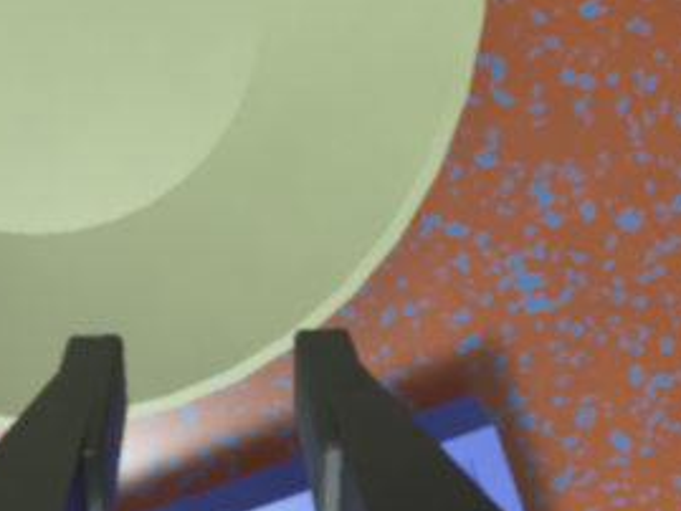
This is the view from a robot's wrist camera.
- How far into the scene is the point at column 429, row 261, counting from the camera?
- About 195 mm
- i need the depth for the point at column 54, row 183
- About 170 mm
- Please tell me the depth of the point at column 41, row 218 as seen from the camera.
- About 172 mm
